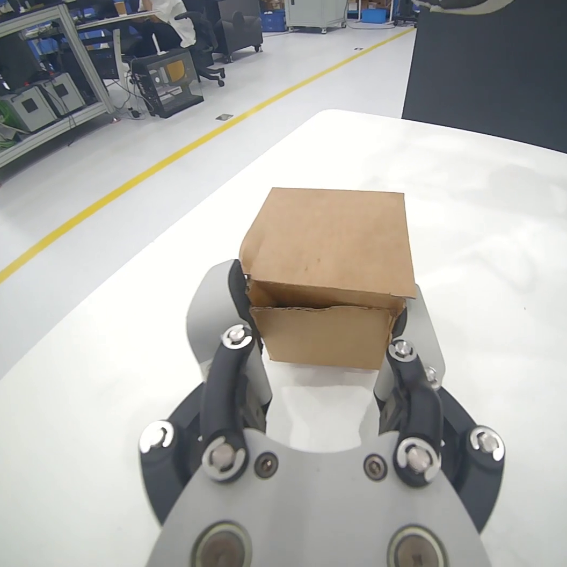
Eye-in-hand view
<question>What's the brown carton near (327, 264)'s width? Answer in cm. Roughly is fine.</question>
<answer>I'd put it at 7 cm.</answer>
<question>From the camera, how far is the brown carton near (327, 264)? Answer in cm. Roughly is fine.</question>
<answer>Approximately 11 cm.</answer>
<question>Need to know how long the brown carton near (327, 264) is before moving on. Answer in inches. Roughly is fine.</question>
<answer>close to 4 in</answer>
